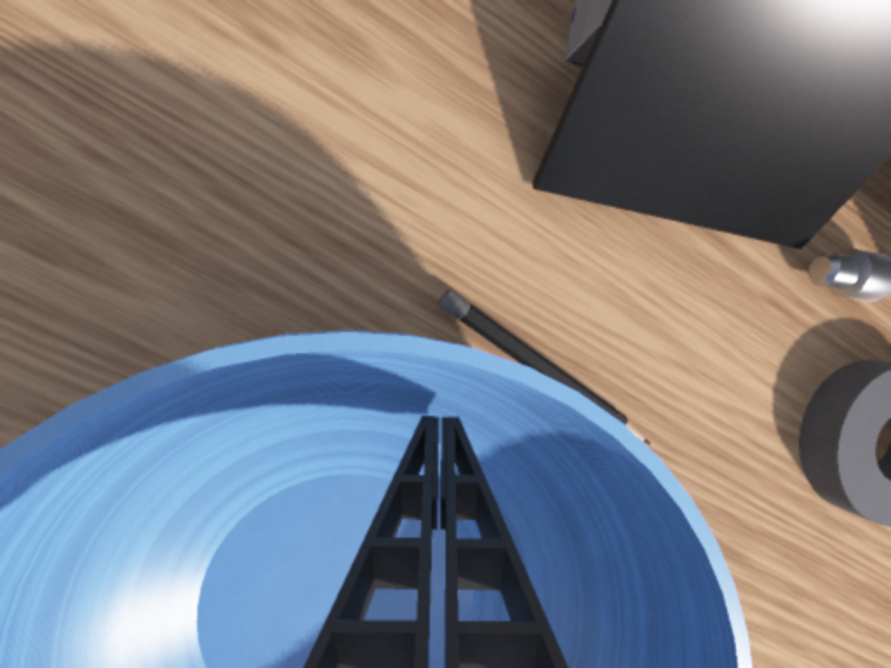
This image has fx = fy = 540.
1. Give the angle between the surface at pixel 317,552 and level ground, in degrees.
0 degrees.
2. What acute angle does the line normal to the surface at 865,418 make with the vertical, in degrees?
0 degrees.
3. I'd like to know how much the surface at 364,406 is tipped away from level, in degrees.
39 degrees.
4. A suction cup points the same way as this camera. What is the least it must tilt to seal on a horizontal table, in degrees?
13 degrees.
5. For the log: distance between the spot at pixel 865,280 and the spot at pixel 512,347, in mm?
148 millimeters.
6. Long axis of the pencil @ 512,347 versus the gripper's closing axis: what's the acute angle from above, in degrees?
34 degrees.
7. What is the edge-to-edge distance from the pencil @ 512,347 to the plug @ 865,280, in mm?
97 millimeters.
